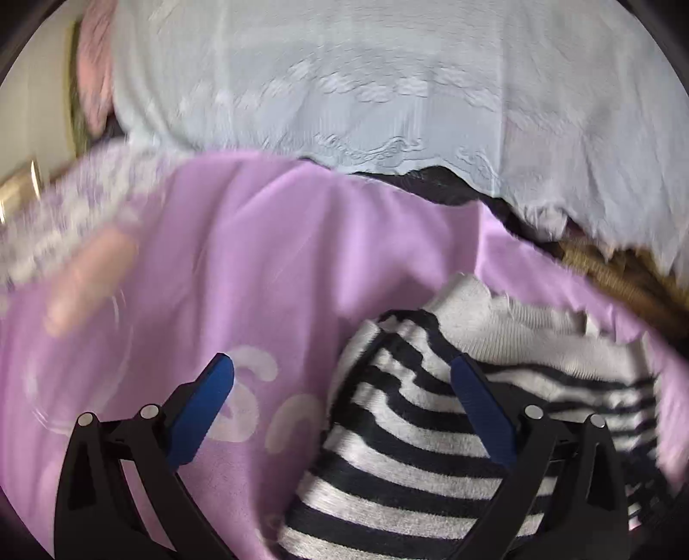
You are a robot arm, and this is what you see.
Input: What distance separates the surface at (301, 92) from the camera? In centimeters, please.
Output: Approximately 35 centimeters.
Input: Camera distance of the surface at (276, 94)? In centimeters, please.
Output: Approximately 36 centimeters.
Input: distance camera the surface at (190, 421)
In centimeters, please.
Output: Approximately 7 centimeters.
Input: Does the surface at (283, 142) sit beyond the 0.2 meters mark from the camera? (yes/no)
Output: Yes.
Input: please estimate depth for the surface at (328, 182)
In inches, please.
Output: Approximately 13 inches.
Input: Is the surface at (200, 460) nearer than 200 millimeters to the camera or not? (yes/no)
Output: Yes.
